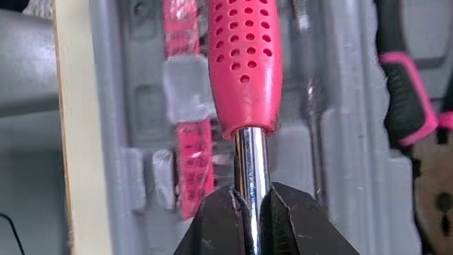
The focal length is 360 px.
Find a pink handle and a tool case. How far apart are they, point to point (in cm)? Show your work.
Pink handle: pixel (244, 51), depth ≈ 10.1 cm
Tool case: pixel (367, 173), depth ≈ 17.0 cm
Difference in the image plane ≈ 7.2 cm
Depth difference = 17.0 − 10.1 = 6.9 cm
Distance = √(difference in the image plane² + depth difference²) = √(7.2² + 6.9²) = 10.0 cm
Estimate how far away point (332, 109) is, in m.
0.172
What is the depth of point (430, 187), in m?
0.171
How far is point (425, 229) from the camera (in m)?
0.171
